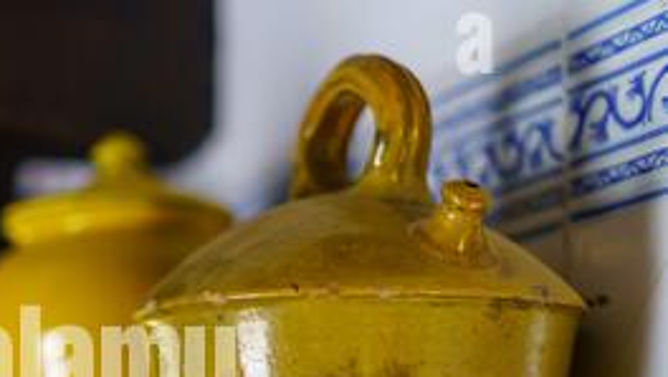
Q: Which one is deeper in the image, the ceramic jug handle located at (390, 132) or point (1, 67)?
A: Point (1, 67)
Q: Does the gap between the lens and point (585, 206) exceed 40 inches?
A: Yes
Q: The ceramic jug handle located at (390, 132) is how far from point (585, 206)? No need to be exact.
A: 13 centimeters
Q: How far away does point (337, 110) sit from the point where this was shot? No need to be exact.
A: 152 centimeters
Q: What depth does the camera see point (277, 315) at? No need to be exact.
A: 134 centimeters
